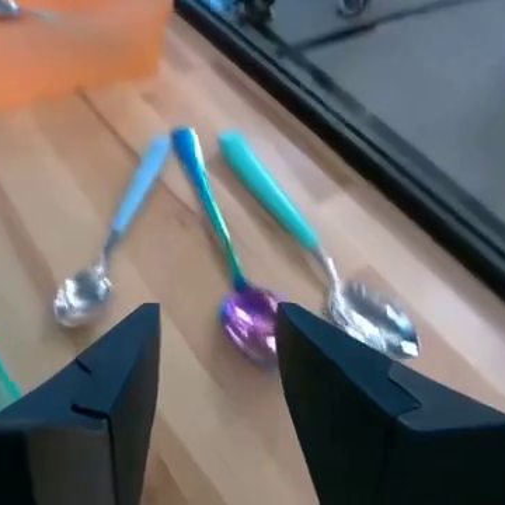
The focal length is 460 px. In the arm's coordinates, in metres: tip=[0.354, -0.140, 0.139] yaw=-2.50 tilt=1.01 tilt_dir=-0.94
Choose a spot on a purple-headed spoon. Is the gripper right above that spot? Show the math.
Purple-headed spoon: pixel (251, 316)
Where the gripper would land: (198, 466)
Gap right in the picture ≈ 0.028 m
Gap up in the picture ≈ 0.071 m
Picture right, in the arm's axes = (cos(yaw), sin(yaw)) = (cos(-2.50), sin(-2.50)) = (-0.801, -0.598)
Picture up, in the arm's axes = (-sin(yaw), cos(yaw)) = (0.598, -0.801)
Move = gap right * picture right + gap up * picture up = 0.028 * (-0.801, -0.598) + 0.071 * (0.598, -0.801) = (0.020, -0.074) m
Goal = tip + move = (0.354, -0.140) + (0.020, -0.074) = (0.374, -0.214) m
Distance to move = sqrt(0.020^2 + (-0.074)^2) = 0.077 m
Lined up (within 0.02 m)? 0.077 >= 0.02, so no
